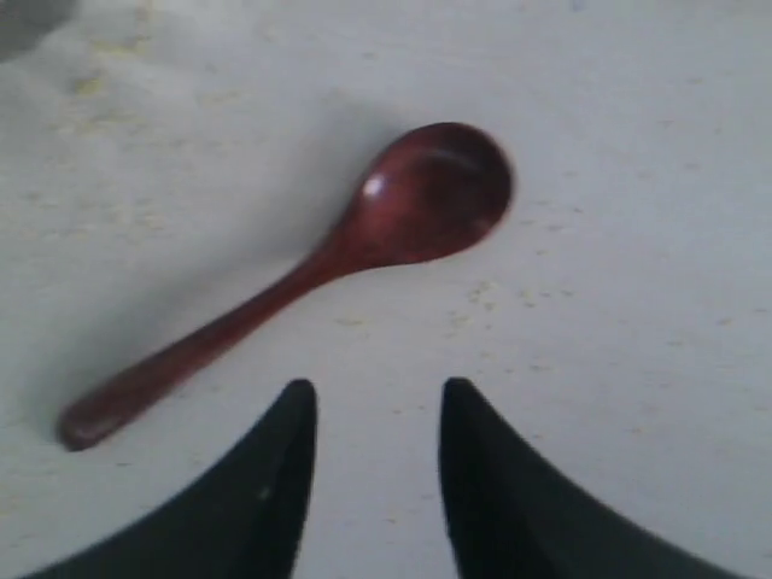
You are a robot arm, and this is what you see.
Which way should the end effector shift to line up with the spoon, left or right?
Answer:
My answer: right.
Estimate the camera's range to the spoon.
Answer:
Estimated at 7.7in.
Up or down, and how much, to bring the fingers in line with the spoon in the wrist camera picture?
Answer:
It's 1.0in up.
